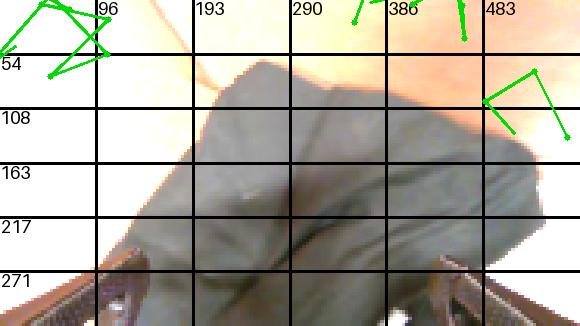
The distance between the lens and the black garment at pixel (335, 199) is 0.144 metres.
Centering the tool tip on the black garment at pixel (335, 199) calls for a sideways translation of 0.023 metres to the right.
